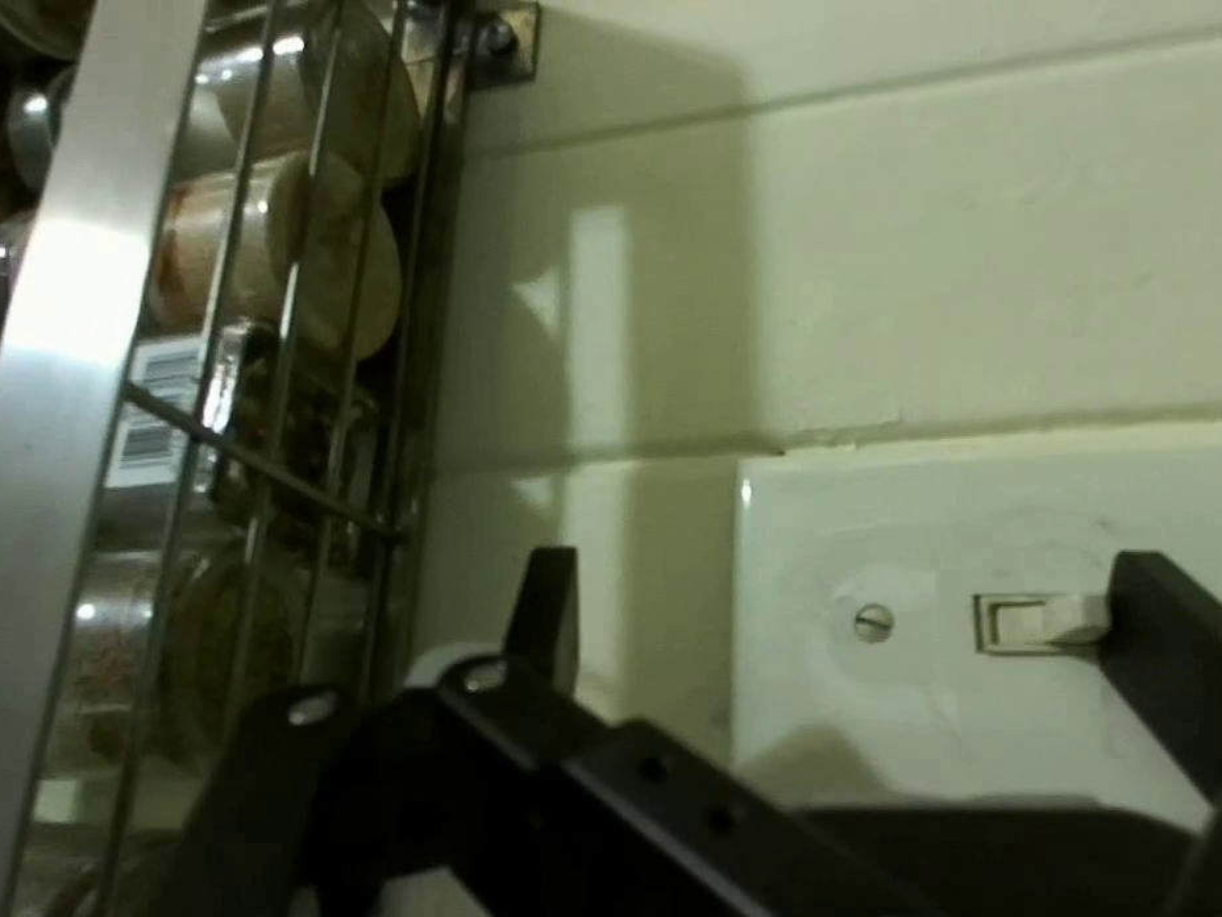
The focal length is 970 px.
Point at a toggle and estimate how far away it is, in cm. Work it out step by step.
Location: (1073, 617)
Opposite edges: (974, 625), (1112, 623)
Size in pixels = √((1112 - 974)² + (625 - 623)²) = 138 px
Real size ≈ 2.3 cm
Distance from the camera = focal length · real size / size in pixels = 970 · 2.3 / 138 = 16.2 cm
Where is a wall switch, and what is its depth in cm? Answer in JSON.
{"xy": [1040, 560], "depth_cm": 17.4}
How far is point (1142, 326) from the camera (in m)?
0.19
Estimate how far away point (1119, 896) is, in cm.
8.4
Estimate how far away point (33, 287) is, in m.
0.15
